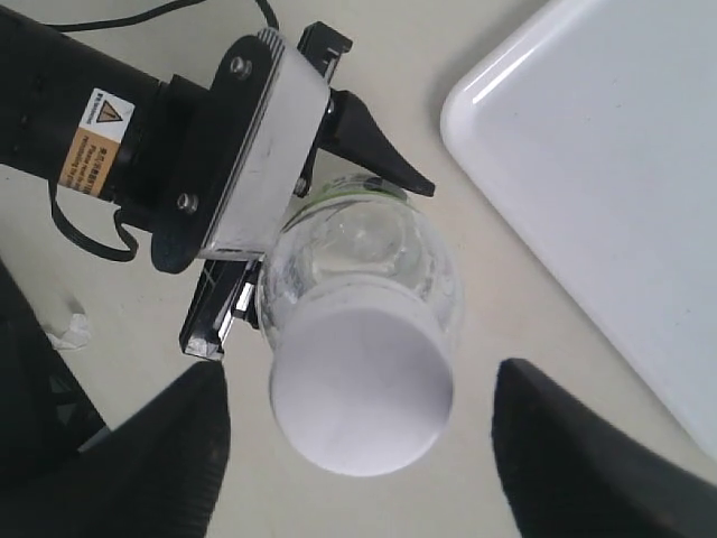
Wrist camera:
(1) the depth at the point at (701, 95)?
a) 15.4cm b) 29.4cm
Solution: b
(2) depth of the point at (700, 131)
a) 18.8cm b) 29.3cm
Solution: b
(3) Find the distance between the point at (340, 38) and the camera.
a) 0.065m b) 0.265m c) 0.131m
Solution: b
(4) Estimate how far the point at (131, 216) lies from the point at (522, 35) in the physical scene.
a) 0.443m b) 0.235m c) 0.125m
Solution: b
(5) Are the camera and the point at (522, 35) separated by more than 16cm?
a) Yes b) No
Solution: a
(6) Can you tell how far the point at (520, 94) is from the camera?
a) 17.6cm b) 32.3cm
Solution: b
